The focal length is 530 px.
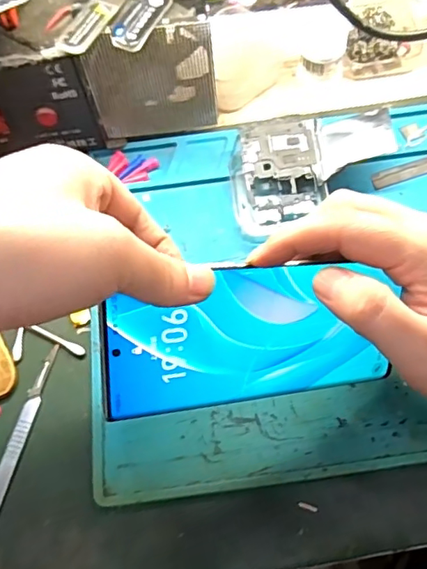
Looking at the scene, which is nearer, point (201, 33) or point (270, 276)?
point (270, 276)

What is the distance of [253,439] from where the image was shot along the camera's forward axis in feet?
0.963

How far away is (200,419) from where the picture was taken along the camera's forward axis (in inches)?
11.91

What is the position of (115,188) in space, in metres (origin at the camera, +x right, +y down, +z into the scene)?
(-0.039, -0.038, 0.226)

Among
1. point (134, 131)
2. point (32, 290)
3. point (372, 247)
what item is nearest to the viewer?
point (32, 290)

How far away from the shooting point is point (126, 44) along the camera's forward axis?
0.316 metres

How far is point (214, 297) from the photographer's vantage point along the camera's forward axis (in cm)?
24.3

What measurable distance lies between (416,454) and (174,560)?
144 mm

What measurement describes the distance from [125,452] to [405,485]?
0.158 meters

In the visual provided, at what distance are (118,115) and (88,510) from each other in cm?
25.6

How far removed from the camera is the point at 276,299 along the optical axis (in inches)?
9.94

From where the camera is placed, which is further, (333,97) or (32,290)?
(333,97)

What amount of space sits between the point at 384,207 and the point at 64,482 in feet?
0.740

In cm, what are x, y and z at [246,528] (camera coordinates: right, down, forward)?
(1.8, 13.4, 27.2)

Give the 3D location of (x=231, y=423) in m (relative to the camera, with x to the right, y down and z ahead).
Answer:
(0.011, 0.083, 0.300)

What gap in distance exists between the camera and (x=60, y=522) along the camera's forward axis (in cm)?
28.6

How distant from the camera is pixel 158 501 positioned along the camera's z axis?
282mm

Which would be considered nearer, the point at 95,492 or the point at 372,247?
the point at 372,247

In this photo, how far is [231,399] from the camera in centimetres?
26.3

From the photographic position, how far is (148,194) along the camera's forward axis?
0.376 meters

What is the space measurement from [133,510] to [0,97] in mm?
256

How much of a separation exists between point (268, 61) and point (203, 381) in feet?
0.917

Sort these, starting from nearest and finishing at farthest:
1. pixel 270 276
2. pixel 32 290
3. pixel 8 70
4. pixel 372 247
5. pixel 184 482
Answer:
pixel 32 290 → pixel 372 247 → pixel 270 276 → pixel 184 482 → pixel 8 70
